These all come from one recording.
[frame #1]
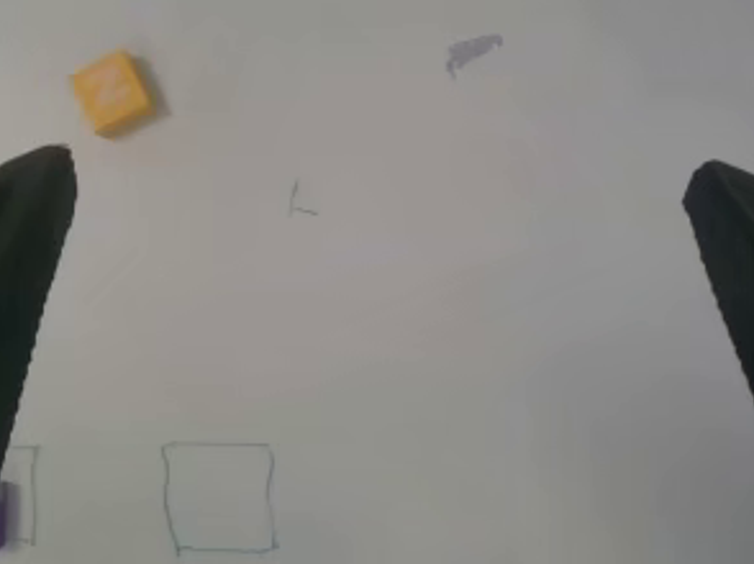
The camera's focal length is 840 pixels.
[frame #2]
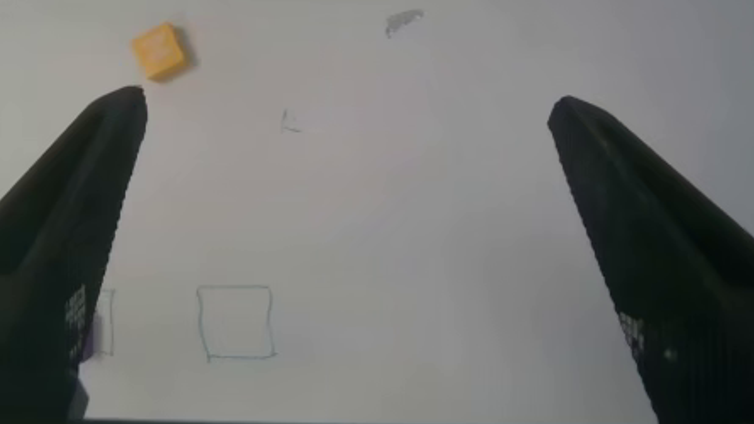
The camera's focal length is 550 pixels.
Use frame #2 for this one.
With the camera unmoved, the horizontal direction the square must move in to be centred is right.
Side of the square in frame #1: left.
